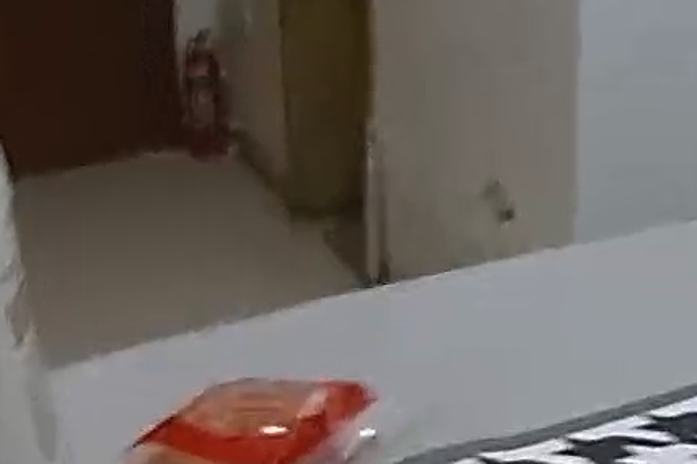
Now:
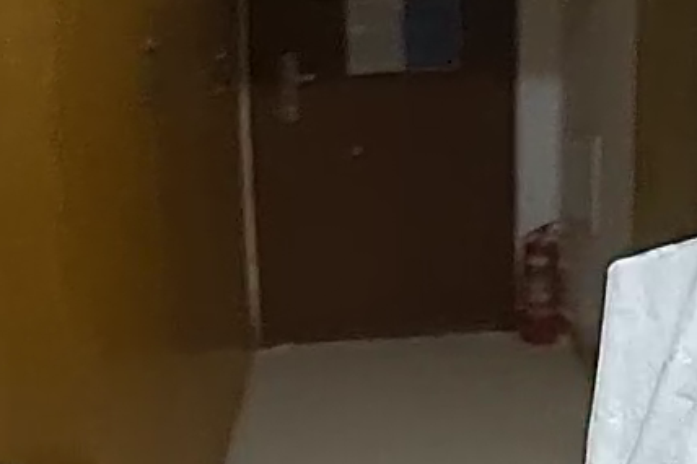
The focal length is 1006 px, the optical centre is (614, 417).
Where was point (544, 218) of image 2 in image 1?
[202, 26]
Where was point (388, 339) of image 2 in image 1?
[55, 175]
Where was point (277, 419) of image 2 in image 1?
out of view
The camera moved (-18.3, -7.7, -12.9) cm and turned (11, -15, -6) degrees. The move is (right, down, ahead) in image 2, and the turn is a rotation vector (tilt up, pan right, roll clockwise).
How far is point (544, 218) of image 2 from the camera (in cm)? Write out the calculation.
Match in image 1: (202, 26)
Lens distortion: too large to triangulate
Depth by eye ≈ 391.9 cm
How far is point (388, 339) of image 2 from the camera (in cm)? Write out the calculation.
Match in image 1: (55, 175)
Lens distortion: too large to triangulate
Depth by eye ≈ 389.1 cm
